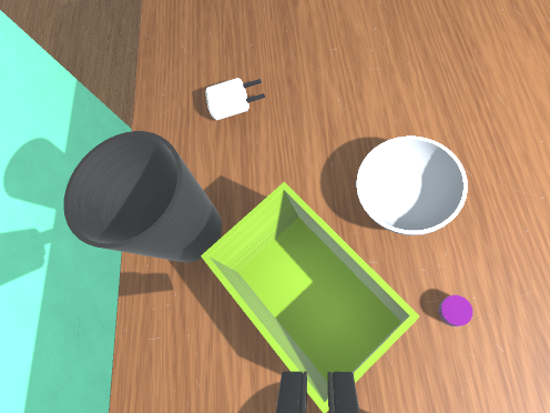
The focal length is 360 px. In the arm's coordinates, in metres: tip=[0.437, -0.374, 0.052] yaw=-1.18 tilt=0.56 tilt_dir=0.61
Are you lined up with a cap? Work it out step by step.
Cap: at (455, 311)
Where the gripper would land: (340, 366)
Gap right in the image: about 0.084 m
Gap up in the image: about 0.038 m
Image right, in the arm's axes = (cos(yaw), sin(yaw)) = (cos(-1.18), sin(-1.18)) = (0.381, -0.925)
Image up, in the arm's axes = (-sin(yaw), cos(yaw)) = (0.925, 0.381)
Move = gap right * image right + gap up * image up = 0.084 * (0.381, -0.925) + 0.038 * (0.925, 0.381) = (0.067, -0.063) m
Target = tip + move = (0.437, -0.374) + (0.067, -0.063) = (0.504, -0.437) m
Distance to move = sqrt(0.067^2 + (-0.063)^2) = 0.092 m
Lined up (within 0.02 m)? 0.092 >= 0.02, so no
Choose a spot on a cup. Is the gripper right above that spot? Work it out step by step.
Cup: at (138, 197)
Where the gripper would land: (340, 366)
Gap right in the image: about -0.159 m
Gap up in the image: about 0.128 m
Image right, in the arm's axes = (cos(yaw), sin(yaw)) = (cos(-1.18), sin(-1.18)) = (0.381, -0.925)
Image up, in the arm's axes = (-sin(yaw), cos(yaw)) = (0.925, 0.381)
Move = gap right * image right + gap up * image up = -0.159 * (0.381, -0.925) + 0.128 * (0.925, 0.381) = (0.058, 0.196) m
Target = tip + move = (0.437, -0.374) + (0.058, 0.196) = (0.495, -0.178) m
Distance to move = sqrt(0.058^2 + 0.196^2) = 0.204 m
Lined up (within 0.02 m)? 0.204 >= 0.02, so no
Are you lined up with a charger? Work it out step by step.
Charger: at (230, 98)
Where the gripper would land: (340, 366)
Gap right in the image: about -0.097 m
Gap up in the image: about 0.236 m
Image right, in the arm's axes = (cos(yaw), sin(yaw)) = (cos(-1.18), sin(-1.18)) = (0.381, -0.925)
Image up, in the arm's axes = (-sin(yaw), cos(yaw)) = (0.925, 0.381)
Move = gap right * image right + gap up * image up = -0.097 * (0.381, -0.925) + 0.236 * (0.925, 0.381) = (0.181, 0.180) m
Target = tip + move = (0.437, -0.374) + (0.181, 0.180) = (0.618, -0.194) m
Distance to move = sqrt(0.181^2 + 0.180^2) = 0.255 m
Lined up (within 0.02 m)? 0.255 >= 0.02, so no
